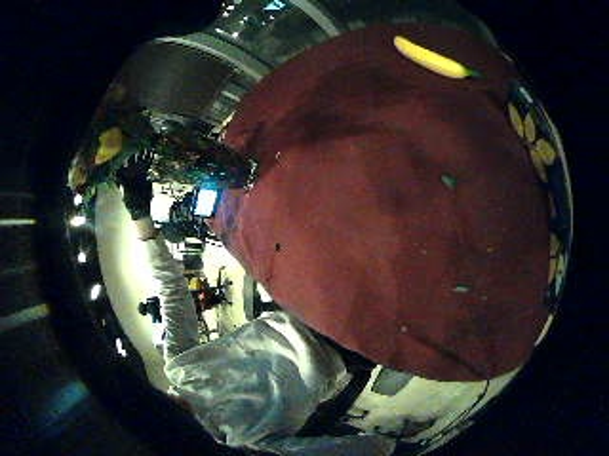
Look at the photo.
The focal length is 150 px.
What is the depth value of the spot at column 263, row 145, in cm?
35
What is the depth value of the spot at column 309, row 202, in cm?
22
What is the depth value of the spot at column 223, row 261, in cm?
147
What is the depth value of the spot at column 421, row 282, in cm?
12
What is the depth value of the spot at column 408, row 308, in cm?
12
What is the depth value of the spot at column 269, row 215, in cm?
28
